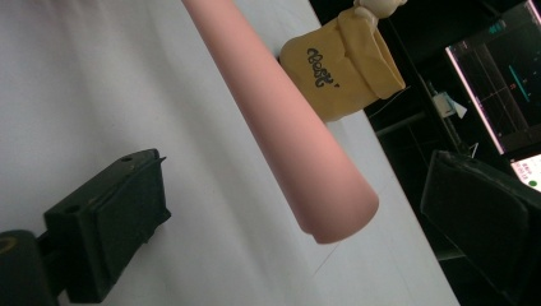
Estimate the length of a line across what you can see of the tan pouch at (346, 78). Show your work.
Physical span ≈ 7.2 cm
Edge pixels: (319, 28), (362, 108)
Span in the image = sqrt((362 - 319)^2 + (108 - 28)^2) = 91 px
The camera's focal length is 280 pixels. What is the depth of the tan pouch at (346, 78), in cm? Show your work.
Distance from the camera = focal length * physical span / span in the image = 280 * 7.2 / 91 = 22.2 cm
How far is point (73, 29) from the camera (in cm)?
10.6
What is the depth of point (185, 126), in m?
0.130
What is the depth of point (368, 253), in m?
0.225
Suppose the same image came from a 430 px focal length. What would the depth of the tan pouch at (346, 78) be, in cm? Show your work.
Distance from the camera = focal length * physical span / span in the image = 430 * 7.2 / 91 = 34.0 cm
